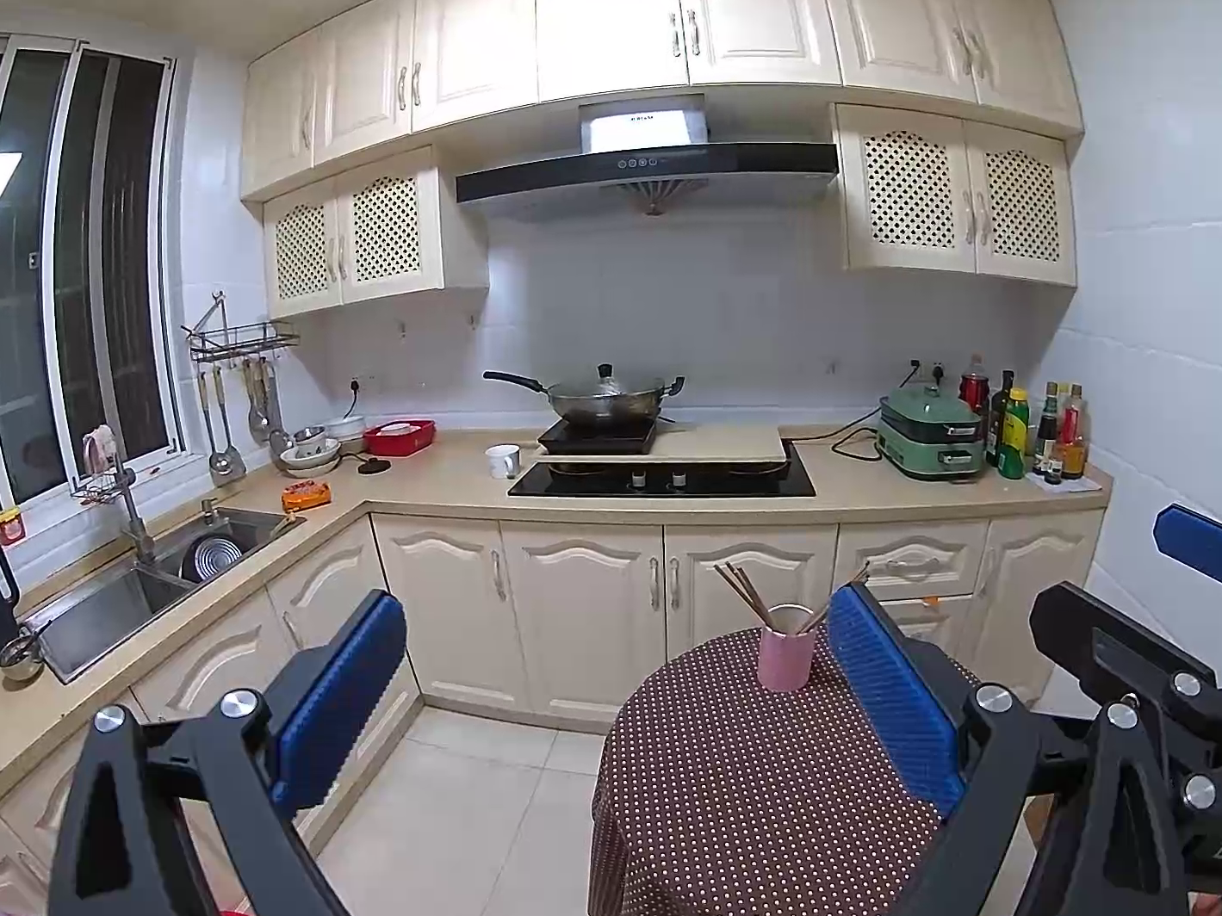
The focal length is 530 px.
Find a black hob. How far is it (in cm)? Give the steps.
Location: (548, 479)
Edge pixels: (524, 473), (804, 469)
Apparent span = √((804 - 524)² + (473 - 469)²) = 280 px
Physical span ≈ 75.5 cm
Distance from the camera = focal length · physical span / apparent span = 530 · 75.5 / 280 = 142.9 cm
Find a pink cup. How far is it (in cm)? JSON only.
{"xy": [783, 657], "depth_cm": 67.2}
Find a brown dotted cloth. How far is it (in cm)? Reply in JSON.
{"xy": [759, 832], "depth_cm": 45.6}
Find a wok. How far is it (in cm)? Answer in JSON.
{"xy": [605, 401], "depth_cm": 134.5}
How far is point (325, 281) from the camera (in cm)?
147.5
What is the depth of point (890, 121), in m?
1.047
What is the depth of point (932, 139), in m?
1.037
